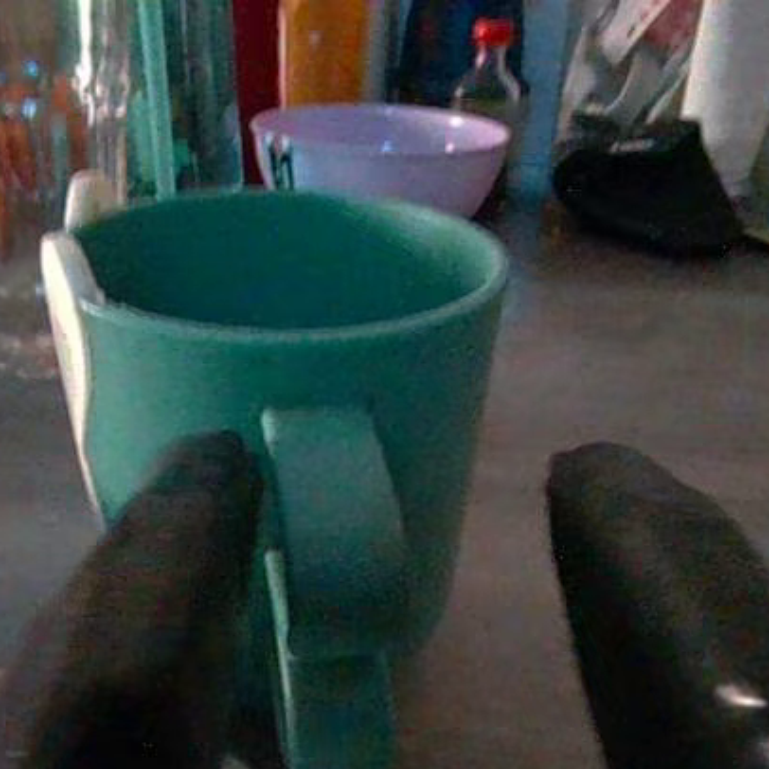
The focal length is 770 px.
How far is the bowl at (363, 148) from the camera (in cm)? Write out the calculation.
Physical size: about 12.7 cm
Edge pixels: (253, 132), (498, 169)
Size in the image = sqrt((498 - 253)^2 + (169 - 132)^2) = 248 px
Depth = focal length * physical size / size in the image = 770 * 12.7 / 248 = 39.4 cm
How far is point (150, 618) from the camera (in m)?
0.063
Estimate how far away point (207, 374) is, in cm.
11.6
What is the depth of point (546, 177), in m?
0.516
